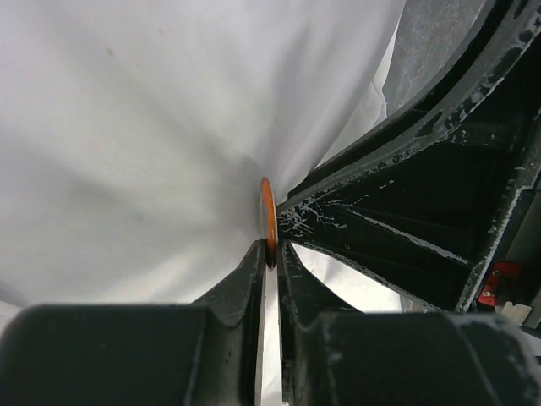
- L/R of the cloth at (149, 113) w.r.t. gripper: left
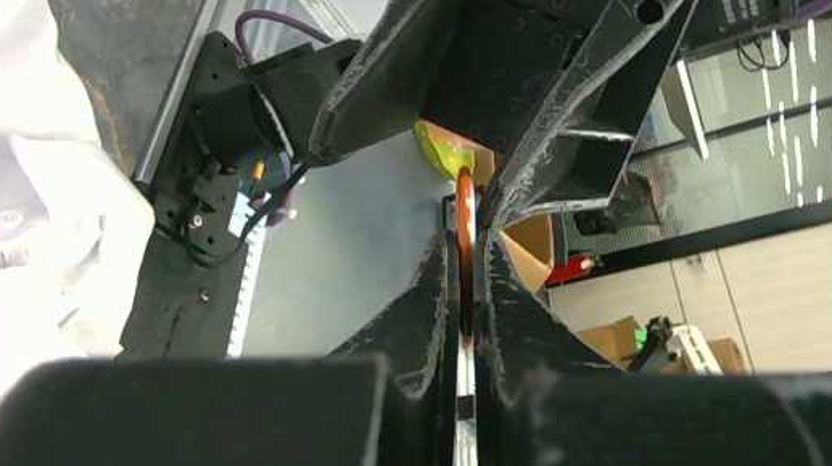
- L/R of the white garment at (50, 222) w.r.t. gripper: left
